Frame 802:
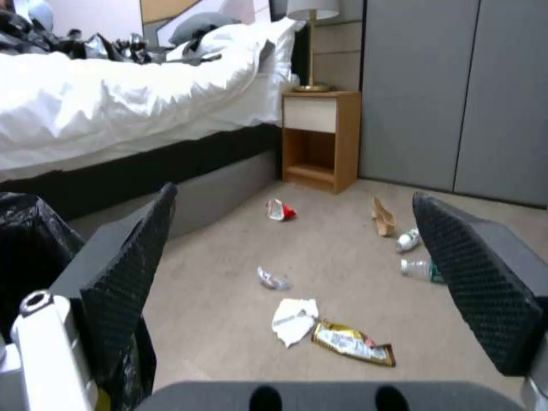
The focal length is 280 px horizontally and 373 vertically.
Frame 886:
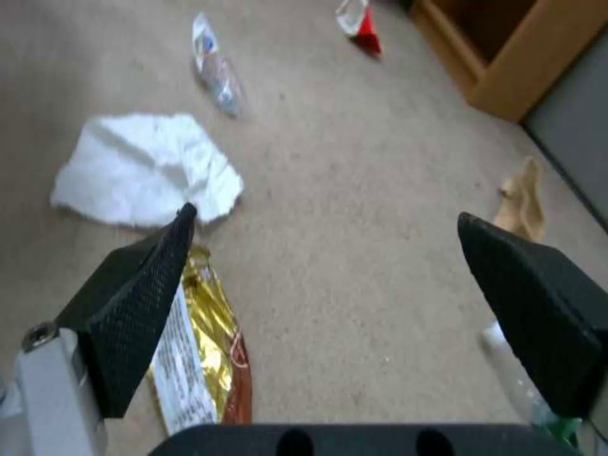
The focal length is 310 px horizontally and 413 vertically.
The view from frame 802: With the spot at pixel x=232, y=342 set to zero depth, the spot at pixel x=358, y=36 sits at 0.868 metres.
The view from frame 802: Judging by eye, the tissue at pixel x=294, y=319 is 0.748 metres from the camera.
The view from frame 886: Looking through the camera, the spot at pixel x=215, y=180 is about 0.279 metres away.
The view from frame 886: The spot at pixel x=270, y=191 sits 0.307 metres from the camera.
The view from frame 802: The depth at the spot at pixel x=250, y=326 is 0.730 metres.
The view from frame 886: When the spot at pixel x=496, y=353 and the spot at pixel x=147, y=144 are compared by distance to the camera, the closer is the spot at pixel x=147, y=144.
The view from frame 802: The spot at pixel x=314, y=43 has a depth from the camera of 1.687 metres.
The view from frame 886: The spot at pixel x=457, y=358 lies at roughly 0.307 metres from the camera.
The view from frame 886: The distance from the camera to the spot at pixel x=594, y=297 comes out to 0.075 metres.
